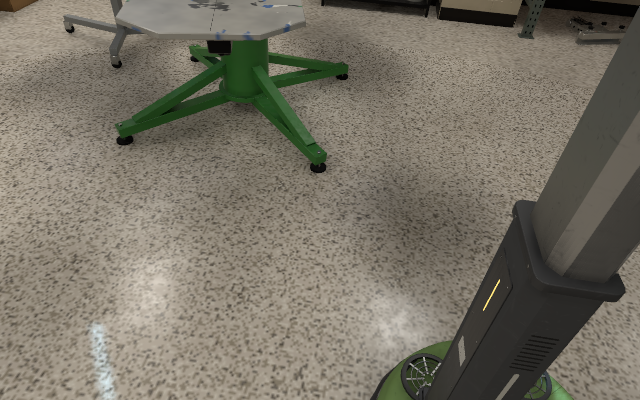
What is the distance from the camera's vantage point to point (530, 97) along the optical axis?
2.750 metres

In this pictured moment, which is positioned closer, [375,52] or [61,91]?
[61,91]

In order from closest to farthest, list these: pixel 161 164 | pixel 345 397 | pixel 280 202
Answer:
pixel 345 397 < pixel 280 202 < pixel 161 164

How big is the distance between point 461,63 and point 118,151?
232.0cm

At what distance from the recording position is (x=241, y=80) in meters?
2.253

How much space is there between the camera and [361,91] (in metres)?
2.686

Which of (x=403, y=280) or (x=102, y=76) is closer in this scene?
(x=403, y=280)

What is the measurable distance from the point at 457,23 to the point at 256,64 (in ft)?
7.287

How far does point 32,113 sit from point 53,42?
0.945 metres

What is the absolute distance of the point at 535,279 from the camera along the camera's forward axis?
531 mm

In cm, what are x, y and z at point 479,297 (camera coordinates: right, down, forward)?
(26.7, 16.3, 72.8)

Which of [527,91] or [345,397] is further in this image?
[527,91]

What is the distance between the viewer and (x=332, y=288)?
5.157 ft

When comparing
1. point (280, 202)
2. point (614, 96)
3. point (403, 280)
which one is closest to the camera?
point (614, 96)

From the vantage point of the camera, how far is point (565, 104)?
106.56 inches

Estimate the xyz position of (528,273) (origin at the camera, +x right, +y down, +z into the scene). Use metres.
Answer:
(0.264, 0.093, 0.549)

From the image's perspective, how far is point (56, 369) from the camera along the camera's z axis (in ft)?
4.257

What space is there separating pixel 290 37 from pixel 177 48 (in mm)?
821

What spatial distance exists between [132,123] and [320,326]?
1385 millimetres

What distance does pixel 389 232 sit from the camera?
179.7 centimetres

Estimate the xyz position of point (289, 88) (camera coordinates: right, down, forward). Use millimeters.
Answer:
(-187, -684, 2663)

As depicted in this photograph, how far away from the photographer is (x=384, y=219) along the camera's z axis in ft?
6.079

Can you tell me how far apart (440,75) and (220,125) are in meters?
1.529
